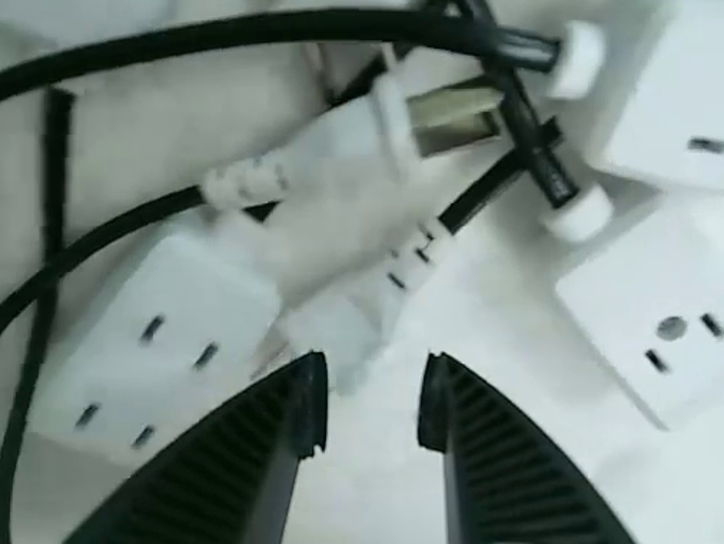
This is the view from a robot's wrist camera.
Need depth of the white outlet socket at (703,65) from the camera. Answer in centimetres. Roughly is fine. Approximately 10 cm.
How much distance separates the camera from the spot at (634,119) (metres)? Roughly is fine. Roughly 0.11 m from the viewpoint.
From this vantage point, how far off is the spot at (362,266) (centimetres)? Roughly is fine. The camera is 14 cm from the spot at (362,266).
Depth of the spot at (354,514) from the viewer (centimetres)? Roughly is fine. Close to 18 cm.
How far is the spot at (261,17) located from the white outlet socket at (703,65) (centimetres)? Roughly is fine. Just about 7 cm.
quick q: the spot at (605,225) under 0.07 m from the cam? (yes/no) no
